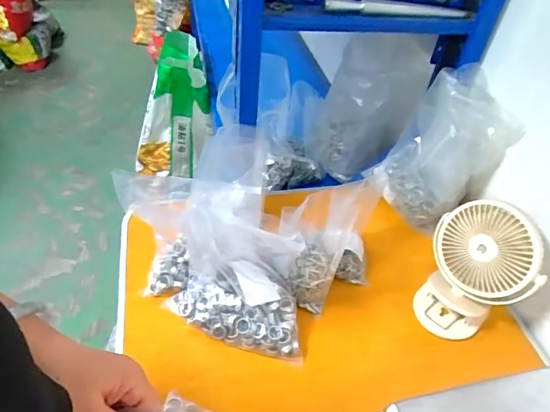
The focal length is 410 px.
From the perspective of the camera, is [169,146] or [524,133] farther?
[169,146]

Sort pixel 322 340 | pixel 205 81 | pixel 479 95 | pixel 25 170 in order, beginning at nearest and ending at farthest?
pixel 322 340, pixel 479 95, pixel 205 81, pixel 25 170

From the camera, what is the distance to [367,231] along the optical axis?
2.451 feet

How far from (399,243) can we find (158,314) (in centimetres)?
41.8

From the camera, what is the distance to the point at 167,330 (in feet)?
1.94

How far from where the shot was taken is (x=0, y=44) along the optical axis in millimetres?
2341

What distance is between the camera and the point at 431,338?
60.9cm

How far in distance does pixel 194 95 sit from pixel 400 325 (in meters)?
0.94

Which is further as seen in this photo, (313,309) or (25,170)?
(25,170)

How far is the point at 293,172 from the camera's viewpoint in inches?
39.51

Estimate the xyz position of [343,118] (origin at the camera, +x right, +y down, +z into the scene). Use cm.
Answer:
(15.8, -20.3, 95.6)

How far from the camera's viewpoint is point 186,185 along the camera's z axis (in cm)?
49.4

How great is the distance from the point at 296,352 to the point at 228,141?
0.33m

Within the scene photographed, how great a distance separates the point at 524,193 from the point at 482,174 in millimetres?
74

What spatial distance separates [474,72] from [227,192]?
47.3 centimetres

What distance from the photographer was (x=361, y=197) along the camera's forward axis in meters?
0.62

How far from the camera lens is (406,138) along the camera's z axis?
76.7 cm

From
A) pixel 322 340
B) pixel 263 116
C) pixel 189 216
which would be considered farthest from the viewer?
pixel 263 116

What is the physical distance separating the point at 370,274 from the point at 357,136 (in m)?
0.36

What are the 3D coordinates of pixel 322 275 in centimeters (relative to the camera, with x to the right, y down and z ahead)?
(6.9, 10.1, 60.8)

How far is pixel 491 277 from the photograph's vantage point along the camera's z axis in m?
0.57

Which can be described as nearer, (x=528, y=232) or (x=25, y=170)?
(x=528, y=232)

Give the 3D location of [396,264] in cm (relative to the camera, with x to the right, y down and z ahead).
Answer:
(20.4, 9.9, 69.5)
